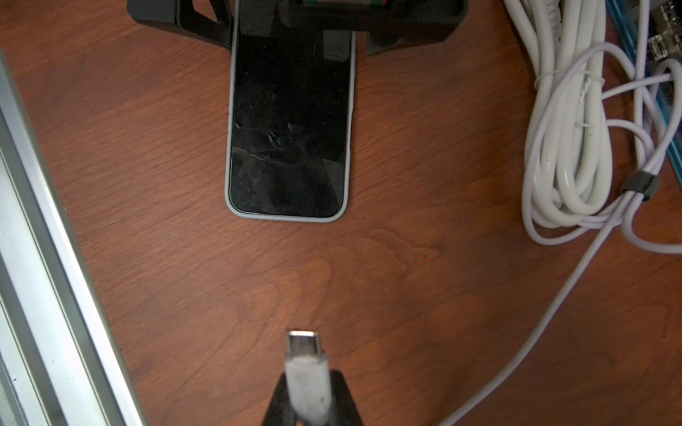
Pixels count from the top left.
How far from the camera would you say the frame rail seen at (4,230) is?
167 millimetres.
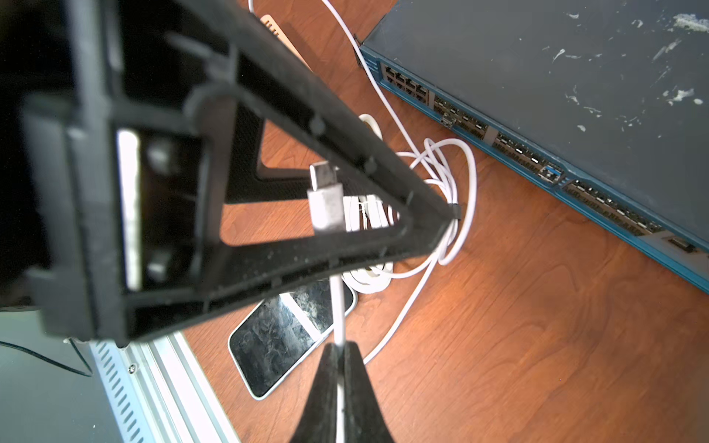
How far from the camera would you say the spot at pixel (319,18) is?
367 millimetres.
